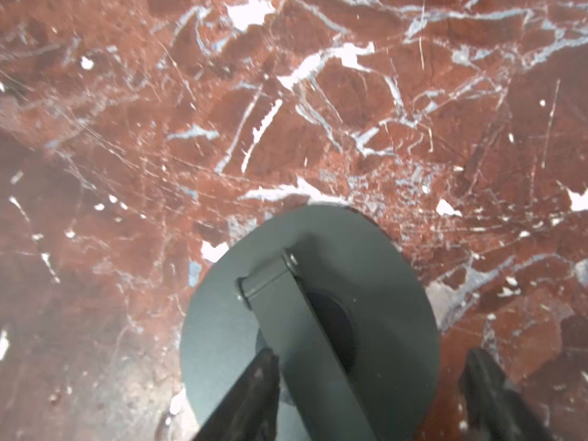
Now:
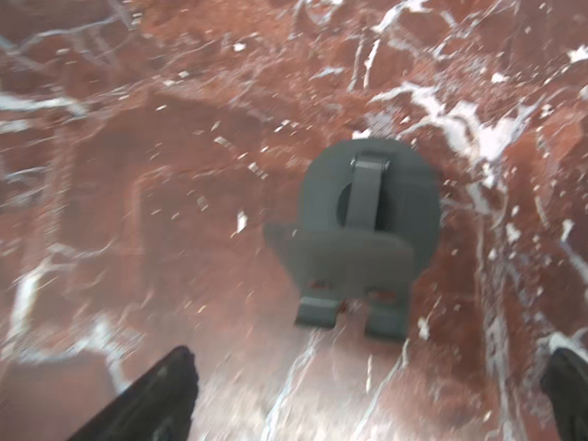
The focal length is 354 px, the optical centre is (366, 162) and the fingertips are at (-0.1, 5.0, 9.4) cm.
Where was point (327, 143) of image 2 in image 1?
[162, 250]
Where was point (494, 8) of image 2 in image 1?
[468, 89]
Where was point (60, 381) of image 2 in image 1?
out of view
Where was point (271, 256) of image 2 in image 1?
[23, 420]
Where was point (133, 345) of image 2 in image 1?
out of view
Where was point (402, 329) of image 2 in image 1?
out of view
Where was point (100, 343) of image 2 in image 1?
out of view
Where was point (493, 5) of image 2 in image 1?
[466, 84]
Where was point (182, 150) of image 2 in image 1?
out of view
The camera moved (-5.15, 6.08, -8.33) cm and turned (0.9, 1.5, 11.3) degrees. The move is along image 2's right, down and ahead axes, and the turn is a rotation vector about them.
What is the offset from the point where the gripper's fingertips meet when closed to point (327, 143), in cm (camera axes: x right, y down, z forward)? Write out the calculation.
In image 1: (162, 250)
Lens distortion: small
Corrected for the turn = (162, 250) rotated by (-0.9, -1.5, -11.3) degrees = (171, 297)
Shift in x = 171 - 327 = -156 px
Pixels from centre = 171 - 366 = -195 px
Depth = (focal length * move right - pixels from centre * move ahead) / shift = (354 * (-5.15) - (-195) * (-8.33)) / (-156) = (-1823.1 - 1624.35) / (-156) = -3447.45 / (-156) = 22.1 cm
Right of the camera = (x - centre x) * depth / focal length = (327 - 366) * 22.1 / 354 = -2.4 cm
Down from the camera = (y - centre y) * depth / focal length = (143 - 162) * 22.1 / 354 = -1.2 cm
From the fingertips = (right, down, depth) - fingertips = (-2.4, -1.2, 22.1) - (-0.1, 5.0, 9.4) = (-2.3, -6.2, 12.7) cm
Would closing now pinch that exact spot? no
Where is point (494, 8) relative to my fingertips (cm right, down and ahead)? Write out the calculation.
In image 1: (468, 89)
Lens distortion: small, but non-square pixels can throw off triangulation
Depth by eye ≈ 22.8 cm
Right of the camera ≈ 8.3 cm
Down from the camera ≈ -9.4 cm
From the fingertips = (right, down, depth) - fingertips = (8.3, -9.4, 22.8) - (-0.1, 5.0, 9.4) = (8.4, -14.4, 13.4) cm
Would closing now pinch that exact spot? no
